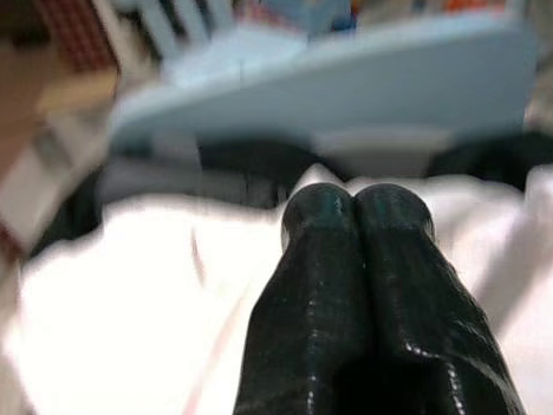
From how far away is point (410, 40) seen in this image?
35.5 cm

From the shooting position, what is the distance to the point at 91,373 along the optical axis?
0.243 metres

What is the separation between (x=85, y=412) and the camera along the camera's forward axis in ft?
0.760

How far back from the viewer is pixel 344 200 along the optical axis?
91mm

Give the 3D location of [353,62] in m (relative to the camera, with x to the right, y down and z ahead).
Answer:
(0.059, -0.110, 0.355)

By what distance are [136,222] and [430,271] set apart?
26.1 cm

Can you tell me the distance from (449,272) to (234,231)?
23.6 centimetres

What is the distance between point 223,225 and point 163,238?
0.120 feet

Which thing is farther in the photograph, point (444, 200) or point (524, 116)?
point (524, 116)

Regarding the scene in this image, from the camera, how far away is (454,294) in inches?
2.41

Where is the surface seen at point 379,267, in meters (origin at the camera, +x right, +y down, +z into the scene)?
(0.015, 0.009, 0.067)

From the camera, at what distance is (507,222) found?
213 millimetres

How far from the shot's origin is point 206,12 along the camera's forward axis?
4.049 feet

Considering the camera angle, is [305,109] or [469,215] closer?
[469,215]

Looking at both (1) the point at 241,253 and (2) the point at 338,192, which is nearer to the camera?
(2) the point at 338,192

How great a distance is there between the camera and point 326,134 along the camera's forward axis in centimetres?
37.8

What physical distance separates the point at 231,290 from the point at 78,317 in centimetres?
8.5

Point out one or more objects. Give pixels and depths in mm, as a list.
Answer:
- white cloth [138, 302]: 262 mm
